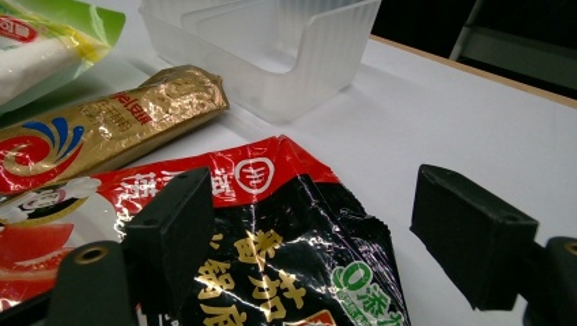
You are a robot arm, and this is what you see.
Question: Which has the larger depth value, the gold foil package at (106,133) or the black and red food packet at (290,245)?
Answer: gold foil package

